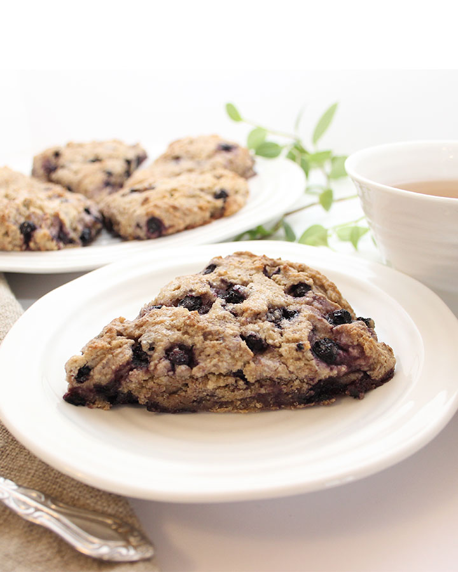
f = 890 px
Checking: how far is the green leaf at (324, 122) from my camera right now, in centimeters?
The green leaf at (324, 122) sits about 50.7 centimeters away.
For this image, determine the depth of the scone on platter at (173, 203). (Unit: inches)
17.4 inches or so.
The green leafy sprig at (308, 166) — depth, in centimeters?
Around 51.5 centimeters.
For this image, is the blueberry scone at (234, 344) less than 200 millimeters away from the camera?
no
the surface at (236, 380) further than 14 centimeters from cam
yes
